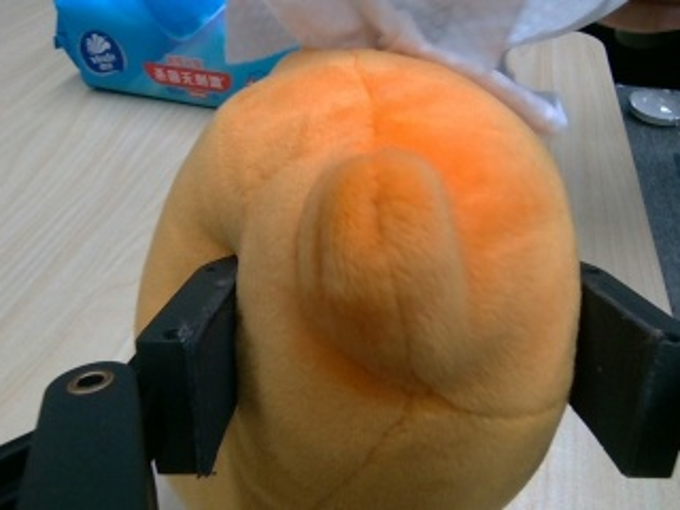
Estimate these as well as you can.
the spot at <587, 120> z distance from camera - 297 mm
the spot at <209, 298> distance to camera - 77 mm
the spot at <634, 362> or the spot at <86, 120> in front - the spot at <634, 362>
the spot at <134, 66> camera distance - 300 mm
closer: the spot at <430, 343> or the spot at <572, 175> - the spot at <430, 343>
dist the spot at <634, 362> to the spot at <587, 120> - 277 mm
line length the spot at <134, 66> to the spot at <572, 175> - 280 mm
